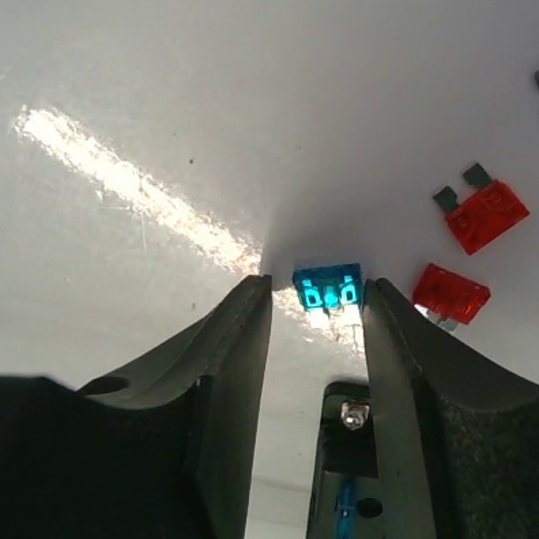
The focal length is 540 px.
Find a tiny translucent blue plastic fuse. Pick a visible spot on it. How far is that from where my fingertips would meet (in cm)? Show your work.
Where the fingertips would meet: at (305, 289), depth ≈ 14.9 cm
Tiny translucent blue plastic fuse: at (330, 290), depth ≈ 14.9 cm
Ahead = object depth - fingertip depth = 14.9 - 14.9 = 0.0 cm
Right of the fingertips ≈ 0.7 cm
Down from the fingertips ≈ 0.1 cm
Straight-line distance = sqrt(ahead^2 + right^2 + down^2) = sqrt(0.0^2 + 0.7^2 + 0.1^2) = 0.7 cm
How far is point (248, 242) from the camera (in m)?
0.15
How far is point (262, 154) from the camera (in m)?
0.14
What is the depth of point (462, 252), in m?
0.15
